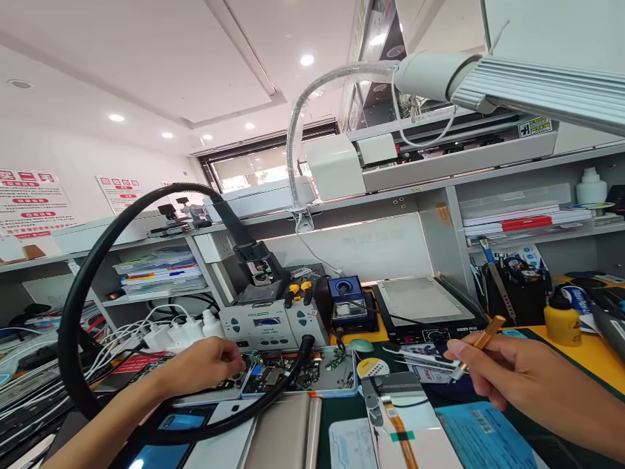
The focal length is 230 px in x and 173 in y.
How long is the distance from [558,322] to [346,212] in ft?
1.496

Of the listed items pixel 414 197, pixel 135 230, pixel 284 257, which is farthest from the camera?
pixel 284 257

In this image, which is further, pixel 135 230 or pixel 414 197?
pixel 414 197

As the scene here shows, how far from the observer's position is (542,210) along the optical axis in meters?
0.418

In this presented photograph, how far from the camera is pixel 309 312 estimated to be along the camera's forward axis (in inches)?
16.74

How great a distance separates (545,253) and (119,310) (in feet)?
3.515

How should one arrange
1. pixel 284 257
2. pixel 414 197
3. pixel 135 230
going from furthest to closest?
pixel 284 257 → pixel 414 197 → pixel 135 230

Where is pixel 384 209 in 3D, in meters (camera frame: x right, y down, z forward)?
(0.188, -0.087, 0.605)

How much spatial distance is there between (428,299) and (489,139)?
43.8cm

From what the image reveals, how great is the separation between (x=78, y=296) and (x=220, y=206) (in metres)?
0.245

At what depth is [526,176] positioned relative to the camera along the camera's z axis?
472mm

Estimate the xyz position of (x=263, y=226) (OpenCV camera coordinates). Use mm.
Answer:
(-141, -31, 659)

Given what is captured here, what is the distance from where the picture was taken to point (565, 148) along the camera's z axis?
37.8 cm

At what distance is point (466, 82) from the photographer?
0.152 metres

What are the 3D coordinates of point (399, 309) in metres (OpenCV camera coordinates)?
(0.167, 0.188, 0.452)

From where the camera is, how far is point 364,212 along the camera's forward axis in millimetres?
618

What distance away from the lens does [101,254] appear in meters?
0.290

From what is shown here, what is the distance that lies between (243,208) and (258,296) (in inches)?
9.15

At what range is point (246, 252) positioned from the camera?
0.465 meters

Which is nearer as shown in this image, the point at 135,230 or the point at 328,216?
the point at 135,230

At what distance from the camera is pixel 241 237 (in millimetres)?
463

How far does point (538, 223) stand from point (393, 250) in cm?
30.3
